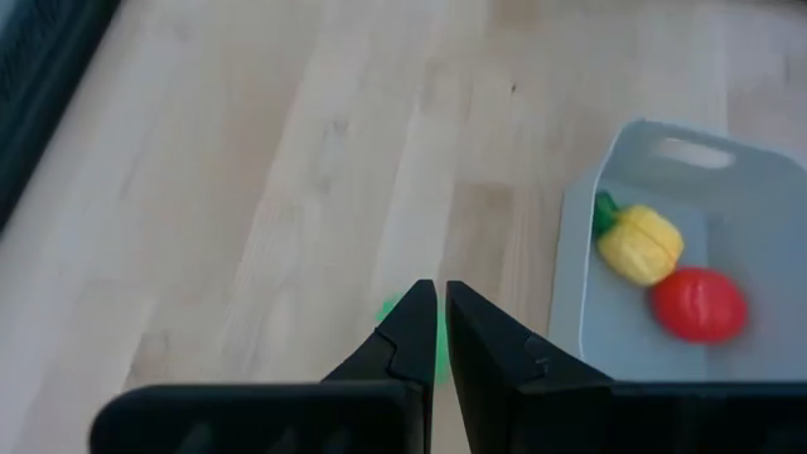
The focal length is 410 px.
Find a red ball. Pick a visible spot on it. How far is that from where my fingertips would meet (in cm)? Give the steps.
Where the fingertips would meet: pixel (444, 302), depth ≈ 11.0 cm
Red ball: pixel (699, 302), depth ≈ 27.0 cm
Ahead = object depth − fingertip depth = 27.0 − 11.0 = 16.0 cm
Right of the fingertips ≈ 18.5 cm
Down from the fingertips ≈ 2.8 cm
Distance = √(ahead² + right² + down²) = √(16.0² + 18.5² + 2.8²) = 24.6 cm
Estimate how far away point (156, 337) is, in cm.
26.8
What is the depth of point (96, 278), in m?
0.274
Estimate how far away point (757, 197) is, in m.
0.292
